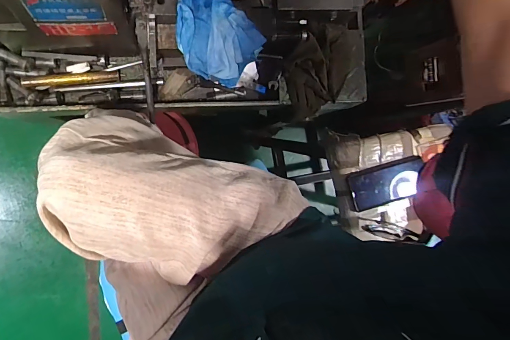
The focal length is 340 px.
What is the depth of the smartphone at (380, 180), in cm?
66.5
